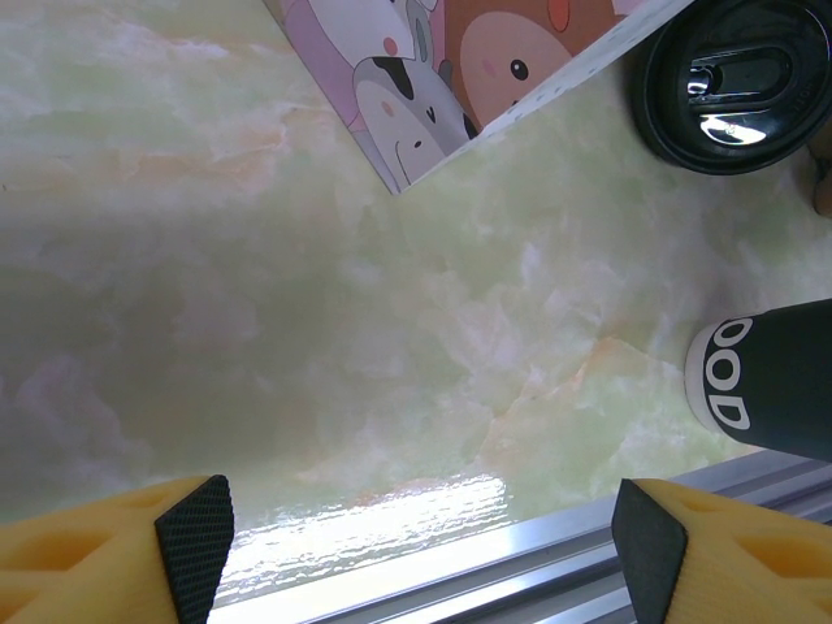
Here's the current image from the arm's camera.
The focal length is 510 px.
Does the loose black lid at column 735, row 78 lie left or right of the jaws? Right
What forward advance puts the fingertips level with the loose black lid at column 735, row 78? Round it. ~0.18 m
